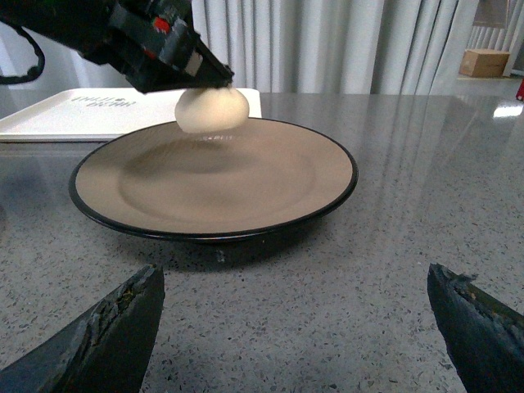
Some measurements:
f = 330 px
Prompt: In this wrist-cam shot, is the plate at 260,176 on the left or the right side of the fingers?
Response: left

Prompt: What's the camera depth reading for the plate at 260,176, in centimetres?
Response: 30.1

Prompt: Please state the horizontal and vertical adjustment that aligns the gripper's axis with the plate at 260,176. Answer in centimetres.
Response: 1.0 to the left, then 6.2 down

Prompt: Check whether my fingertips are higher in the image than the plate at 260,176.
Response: no

